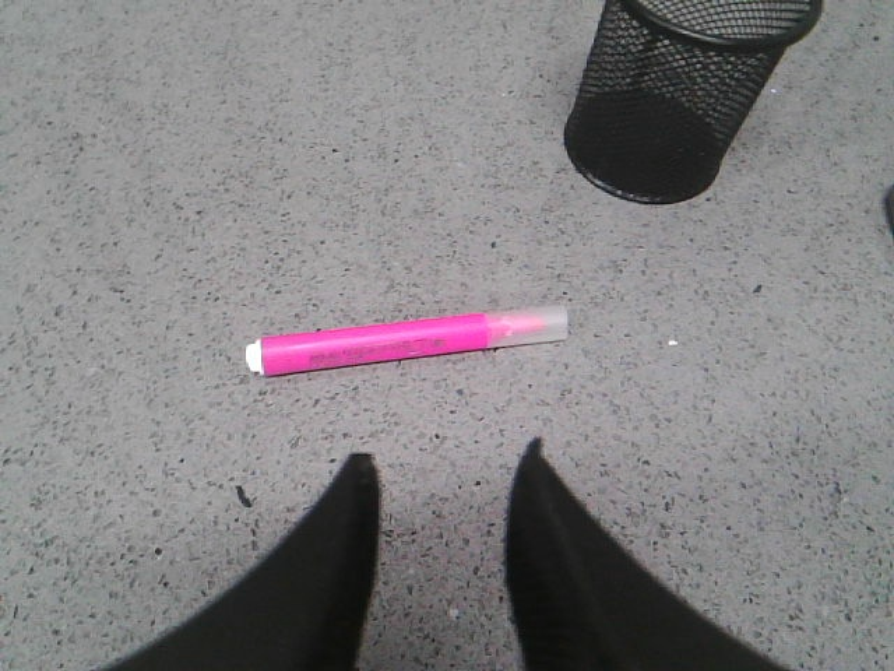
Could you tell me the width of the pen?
about 1.5 cm
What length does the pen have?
about 13.2 cm
